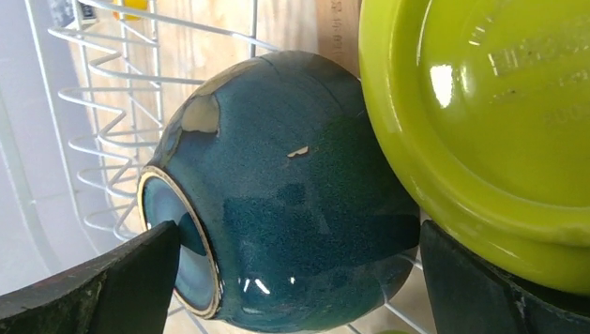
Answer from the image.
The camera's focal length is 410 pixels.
<question>How much further away from here is the spot at pixel column 340, row 34 than the spot at pixel column 349, row 267? No need to be exact.</question>
<answer>Around 0.04 meters.</answer>
<question>Need the farther of the spot at pixel column 19, row 323 and the spot at pixel column 312, row 70 from the camera.</question>
<answer>The spot at pixel column 312, row 70.</answer>
<question>Give the depth of the spot at pixel column 213, row 68 relative to the camera. No need to be exact.</question>
<answer>Around 0.28 meters.</answer>
<question>Tell me how far into the scene the spot at pixel column 296, row 277 sits, measured from the camera. No need to be exact.</question>
<answer>Around 0.12 meters.</answer>
<question>Tell me the distance between the camera and the spot at pixel column 62, row 322. No need to be exact.</question>
<answer>Around 0.08 meters.</answer>
<question>Tell me the distance between the spot at pixel column 213, row 68 and the spot at pixel column 19, row 323. No need to be exact.</question>
<answer>Around 0.23 meters.</answer>
